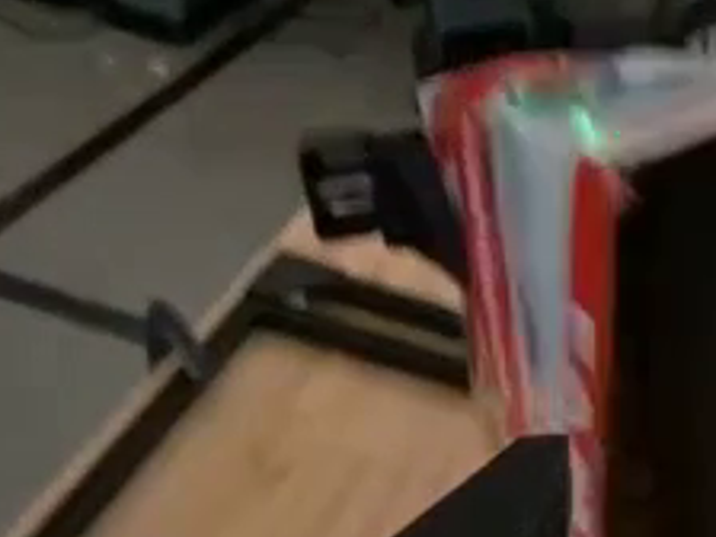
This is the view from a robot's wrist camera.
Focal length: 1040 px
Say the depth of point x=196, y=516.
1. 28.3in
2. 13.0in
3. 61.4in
1.
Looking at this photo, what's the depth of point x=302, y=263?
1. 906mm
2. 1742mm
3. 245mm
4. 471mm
1.
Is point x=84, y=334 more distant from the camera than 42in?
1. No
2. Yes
2.
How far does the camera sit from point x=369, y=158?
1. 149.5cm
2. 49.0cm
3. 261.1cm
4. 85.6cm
2.
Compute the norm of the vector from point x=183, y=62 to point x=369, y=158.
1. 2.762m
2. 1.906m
1.
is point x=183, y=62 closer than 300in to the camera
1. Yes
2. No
1.
